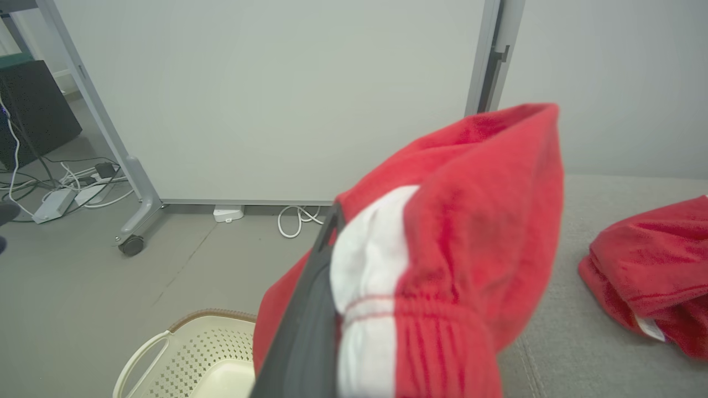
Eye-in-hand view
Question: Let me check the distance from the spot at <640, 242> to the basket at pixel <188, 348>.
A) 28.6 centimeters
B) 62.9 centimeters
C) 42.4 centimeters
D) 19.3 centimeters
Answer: B)

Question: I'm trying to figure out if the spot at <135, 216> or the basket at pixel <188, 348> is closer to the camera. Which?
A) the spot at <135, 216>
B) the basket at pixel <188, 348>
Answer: B)

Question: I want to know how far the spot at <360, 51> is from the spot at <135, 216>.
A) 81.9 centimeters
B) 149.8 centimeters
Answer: A)

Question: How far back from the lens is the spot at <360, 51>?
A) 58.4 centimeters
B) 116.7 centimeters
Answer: A)

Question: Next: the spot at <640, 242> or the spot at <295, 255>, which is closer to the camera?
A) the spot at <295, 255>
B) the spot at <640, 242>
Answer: B)

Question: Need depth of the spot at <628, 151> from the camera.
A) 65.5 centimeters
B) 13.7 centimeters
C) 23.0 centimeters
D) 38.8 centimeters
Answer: A)

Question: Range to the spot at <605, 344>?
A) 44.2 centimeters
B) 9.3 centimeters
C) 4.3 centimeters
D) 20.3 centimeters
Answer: D)

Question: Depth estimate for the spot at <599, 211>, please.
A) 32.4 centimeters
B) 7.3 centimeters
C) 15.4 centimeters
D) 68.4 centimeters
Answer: A)

